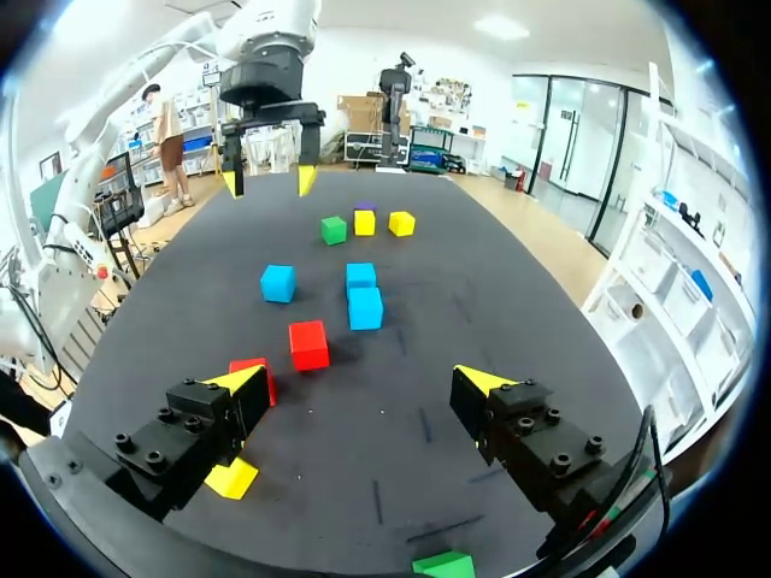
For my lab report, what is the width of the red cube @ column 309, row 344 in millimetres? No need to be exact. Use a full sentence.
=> Side to side, the width of the red cube @ column 309, row 344 is about 29 millimetres.
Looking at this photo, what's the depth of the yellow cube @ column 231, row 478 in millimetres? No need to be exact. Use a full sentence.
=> The range from the camera to the yellow cube @ column 231, row 478 is 102 millimetres.
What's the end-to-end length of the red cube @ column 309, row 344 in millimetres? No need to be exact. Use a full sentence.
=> Measured end to end, the red cube @ column 309, row 344 is approximately 42 millimetres.
